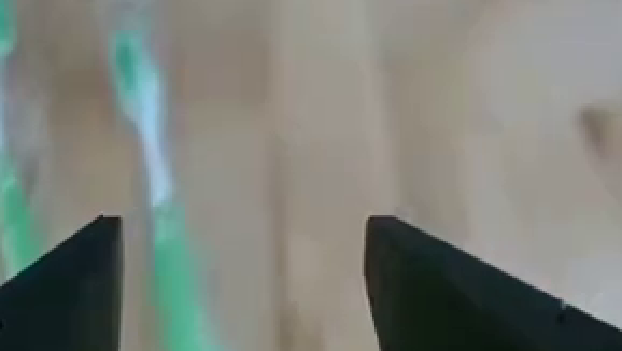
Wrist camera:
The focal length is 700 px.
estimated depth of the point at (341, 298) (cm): 22.1
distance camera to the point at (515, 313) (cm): 7.9
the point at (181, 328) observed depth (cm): 19.3
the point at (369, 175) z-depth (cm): 25.5
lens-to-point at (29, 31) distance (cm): 22.8
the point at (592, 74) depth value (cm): 35.0
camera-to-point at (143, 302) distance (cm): 19.2
